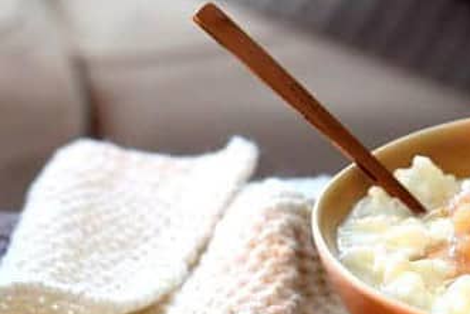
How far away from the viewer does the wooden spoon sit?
74.3 centimetres
